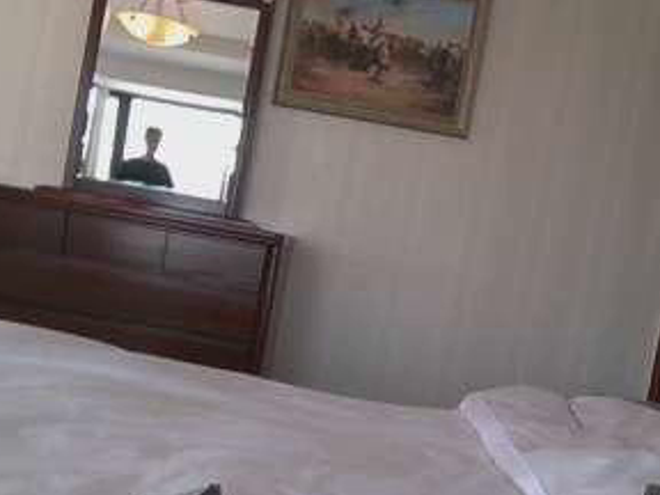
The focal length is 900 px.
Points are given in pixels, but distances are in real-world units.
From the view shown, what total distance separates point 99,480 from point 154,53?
3.005 metres

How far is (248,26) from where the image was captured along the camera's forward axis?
366.4 cm

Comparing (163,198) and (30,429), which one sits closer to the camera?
(30,429)

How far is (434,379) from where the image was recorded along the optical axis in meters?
3.670

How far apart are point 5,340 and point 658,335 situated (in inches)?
111.48

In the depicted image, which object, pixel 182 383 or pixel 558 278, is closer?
pixel 182 383

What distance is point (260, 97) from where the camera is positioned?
12.130ft

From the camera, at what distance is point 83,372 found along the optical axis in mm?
1377

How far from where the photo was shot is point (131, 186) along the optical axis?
12.070ft

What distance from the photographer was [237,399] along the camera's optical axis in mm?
1420

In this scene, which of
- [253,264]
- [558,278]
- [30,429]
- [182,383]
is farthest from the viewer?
[558,278]

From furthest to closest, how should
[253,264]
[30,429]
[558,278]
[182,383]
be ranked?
[558,278], [253,264], [182,383], [30,429]

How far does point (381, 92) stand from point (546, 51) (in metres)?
0.698

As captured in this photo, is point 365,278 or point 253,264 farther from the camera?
point 365,278

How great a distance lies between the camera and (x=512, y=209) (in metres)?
3.669

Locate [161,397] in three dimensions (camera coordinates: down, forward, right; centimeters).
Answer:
(21.7, 130.0, -24.0)

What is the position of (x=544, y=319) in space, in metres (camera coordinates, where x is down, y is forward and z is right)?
(0.301, 3.656, 0.888)

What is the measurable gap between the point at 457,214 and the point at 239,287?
1001mm

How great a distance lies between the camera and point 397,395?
3.675 m

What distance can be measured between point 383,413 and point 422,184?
7.284 ft

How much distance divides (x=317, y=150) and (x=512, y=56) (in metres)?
0.884

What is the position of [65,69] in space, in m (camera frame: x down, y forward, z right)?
(-0.712, 3.746, -1.062)

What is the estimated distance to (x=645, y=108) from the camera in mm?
3650
